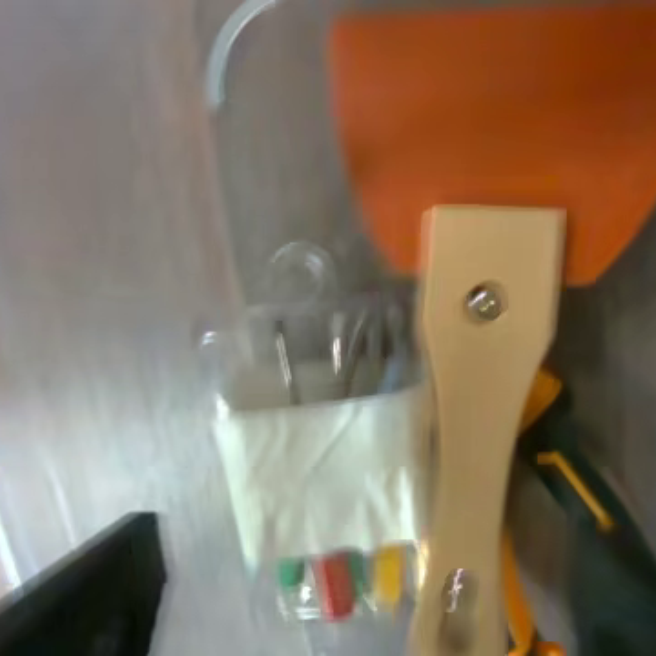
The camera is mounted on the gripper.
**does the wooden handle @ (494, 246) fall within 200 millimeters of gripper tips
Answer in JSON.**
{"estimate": true}

